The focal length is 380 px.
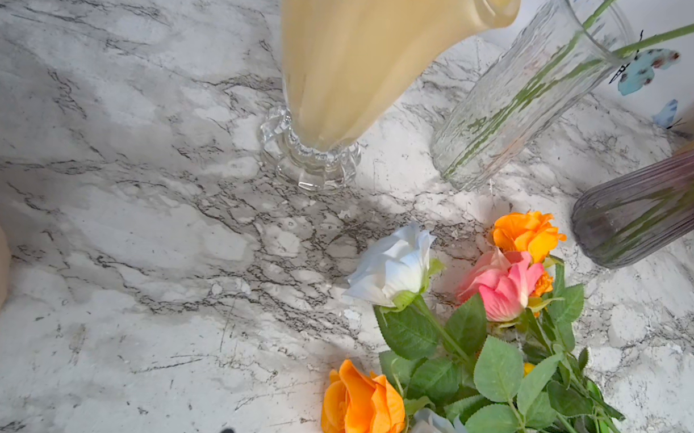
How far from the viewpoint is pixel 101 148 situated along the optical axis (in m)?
0.312

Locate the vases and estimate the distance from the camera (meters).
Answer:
(525, 87), 0.299 meters

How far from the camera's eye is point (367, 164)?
378mm

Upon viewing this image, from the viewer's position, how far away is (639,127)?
59.6 cm

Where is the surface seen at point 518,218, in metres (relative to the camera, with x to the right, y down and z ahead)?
(0.175, 0.002, 0.364)

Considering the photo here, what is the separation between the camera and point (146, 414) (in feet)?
0.845

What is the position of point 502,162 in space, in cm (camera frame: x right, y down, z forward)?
(15.6, -5.0, 36.4)

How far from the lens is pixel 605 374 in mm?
373

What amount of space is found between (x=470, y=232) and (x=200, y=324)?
0.843 feet

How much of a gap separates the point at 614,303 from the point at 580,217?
0.109 m

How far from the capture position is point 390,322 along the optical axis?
297 mm

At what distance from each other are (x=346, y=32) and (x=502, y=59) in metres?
0.188

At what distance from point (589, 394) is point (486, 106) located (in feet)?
0.852

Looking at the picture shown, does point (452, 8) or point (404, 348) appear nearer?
point (452, 8)

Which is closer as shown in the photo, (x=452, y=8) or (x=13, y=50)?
(x=452, y=8)

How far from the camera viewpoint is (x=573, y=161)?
49.6 cm

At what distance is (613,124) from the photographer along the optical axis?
57.0cm

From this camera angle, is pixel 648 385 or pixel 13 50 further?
pixel 648 385

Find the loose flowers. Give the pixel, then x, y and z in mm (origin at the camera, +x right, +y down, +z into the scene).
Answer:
(484, 377), at (103, 112, 264)
